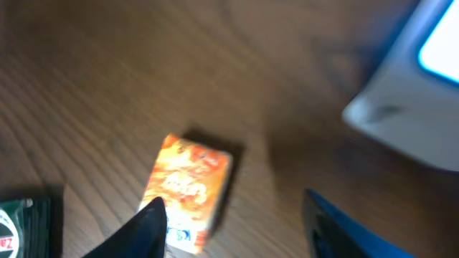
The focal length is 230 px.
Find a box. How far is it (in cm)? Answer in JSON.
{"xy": [188, 189], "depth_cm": 16.3}
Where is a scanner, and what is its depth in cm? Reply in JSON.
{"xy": [416, 107], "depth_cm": 13.8}
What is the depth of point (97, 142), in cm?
21.4
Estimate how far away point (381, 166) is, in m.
0.180
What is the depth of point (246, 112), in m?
0.203
